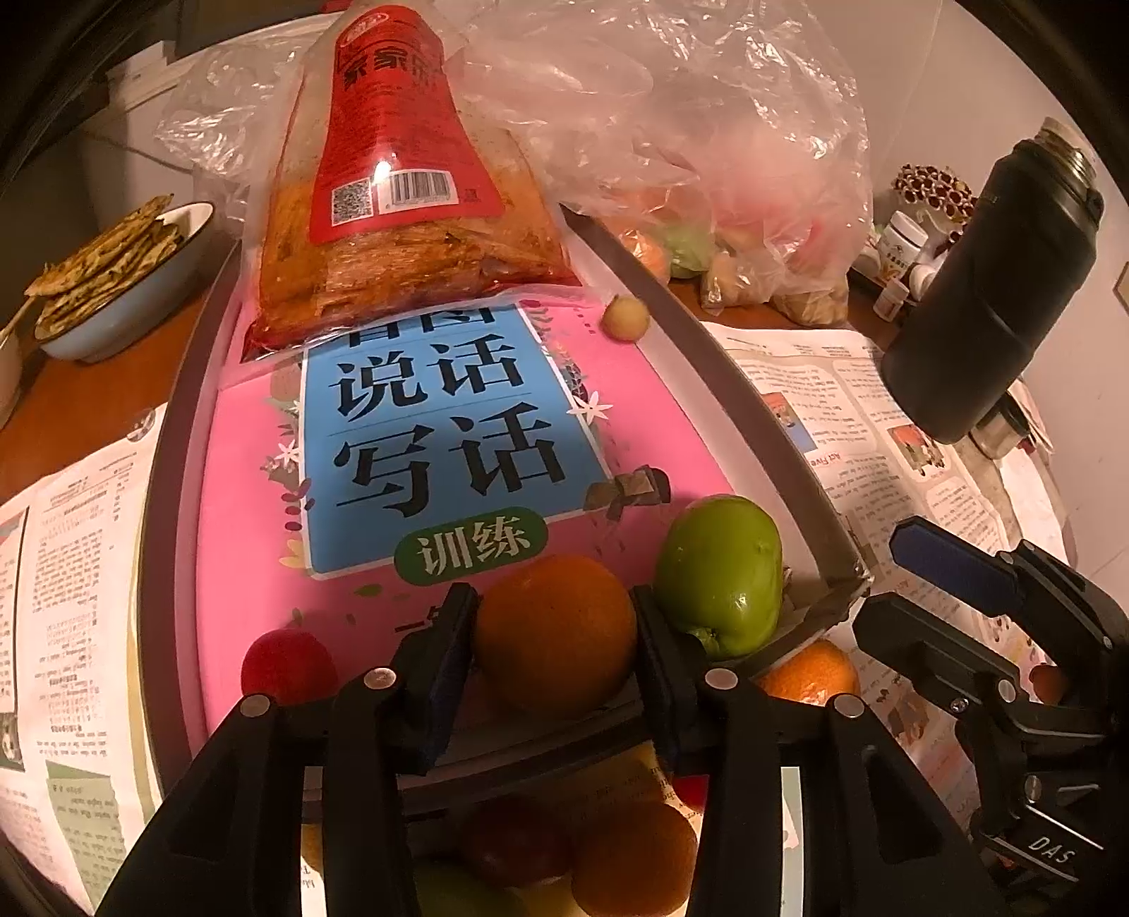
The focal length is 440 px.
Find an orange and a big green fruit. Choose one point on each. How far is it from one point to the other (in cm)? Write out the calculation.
Orange: pixel (554, 628), depth ≈ 9.0 cm
Big green fruit: pixel (719, 574), depth ≈ 10.1 cm
Offset across the image ≈ 4.2 cm
Depth offset = 10.1 − 9.0 = 1.1 cm
Distance = √(offset across the image² + depth offset²) = √(4.2² + 1.1²) = 4.3 cm
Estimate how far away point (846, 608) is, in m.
0.110
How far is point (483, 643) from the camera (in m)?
0.095
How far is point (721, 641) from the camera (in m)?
0.100
